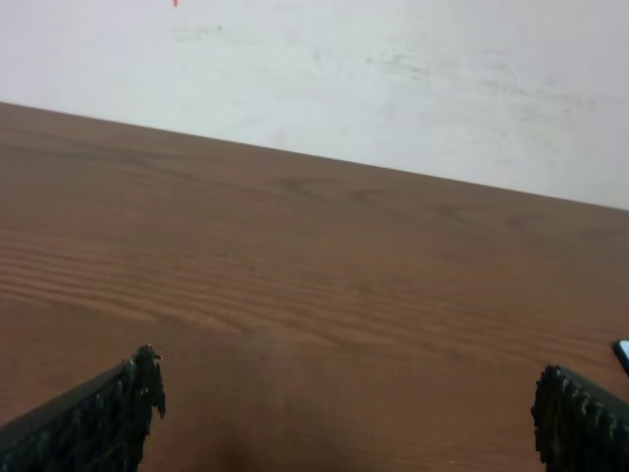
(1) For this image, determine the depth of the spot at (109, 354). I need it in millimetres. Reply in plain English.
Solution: Its depth is about 289mm.
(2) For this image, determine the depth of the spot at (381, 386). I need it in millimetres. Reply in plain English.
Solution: Its depth is about 294mm.
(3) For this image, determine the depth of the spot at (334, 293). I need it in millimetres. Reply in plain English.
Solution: Its depth is about 370mm.
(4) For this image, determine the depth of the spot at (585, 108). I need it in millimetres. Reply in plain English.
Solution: Its depth is about 549mm.
